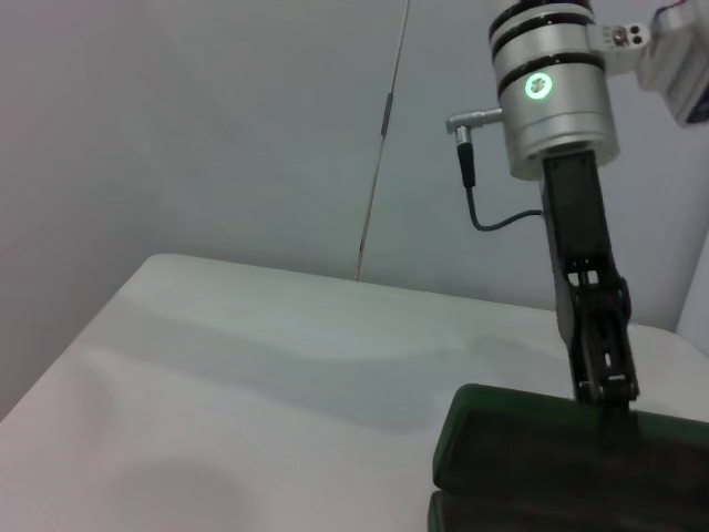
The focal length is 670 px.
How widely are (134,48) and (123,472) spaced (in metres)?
0.430

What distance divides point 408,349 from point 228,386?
0.566 ft

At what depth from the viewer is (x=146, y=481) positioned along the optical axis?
346 millimetres

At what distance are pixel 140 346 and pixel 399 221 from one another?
318 millimetres

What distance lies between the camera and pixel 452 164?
689mm

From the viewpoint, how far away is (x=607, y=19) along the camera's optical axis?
649 mm

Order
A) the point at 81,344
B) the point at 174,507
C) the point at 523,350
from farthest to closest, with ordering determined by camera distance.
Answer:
the point at 523,350
the point at 81,344
the point at 174,507

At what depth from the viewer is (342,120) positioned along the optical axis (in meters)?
0.667

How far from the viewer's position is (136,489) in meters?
0.339

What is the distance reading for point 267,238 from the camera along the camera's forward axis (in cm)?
70.6

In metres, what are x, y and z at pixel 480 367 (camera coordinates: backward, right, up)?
(-0.562, 0.099, -0.083)

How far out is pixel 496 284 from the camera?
0.741 m

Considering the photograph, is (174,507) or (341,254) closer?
(174,507)

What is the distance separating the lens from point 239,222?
0.698 meters

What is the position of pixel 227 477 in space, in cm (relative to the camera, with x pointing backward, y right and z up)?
(-36.1, -7.2, -11.1)

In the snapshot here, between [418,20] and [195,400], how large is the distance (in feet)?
1.352

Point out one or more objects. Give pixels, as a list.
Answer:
- case (542, 454)

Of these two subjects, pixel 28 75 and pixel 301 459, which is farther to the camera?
pixel 28 75
